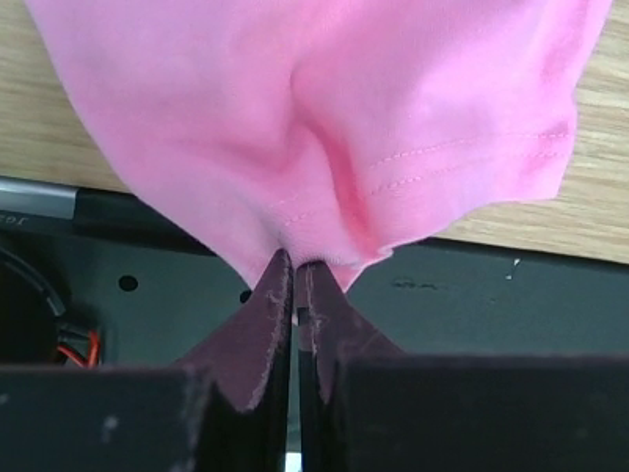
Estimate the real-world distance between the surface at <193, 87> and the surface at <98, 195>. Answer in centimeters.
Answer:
5.3 centimeters
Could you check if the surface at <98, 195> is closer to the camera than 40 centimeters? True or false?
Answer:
True
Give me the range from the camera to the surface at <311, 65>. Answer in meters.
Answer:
0.175 meters
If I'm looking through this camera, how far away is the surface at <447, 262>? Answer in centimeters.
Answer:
22.2 centimeters
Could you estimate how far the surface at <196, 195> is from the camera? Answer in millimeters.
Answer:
176 millimeters
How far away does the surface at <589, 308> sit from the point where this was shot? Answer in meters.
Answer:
0.237 meters
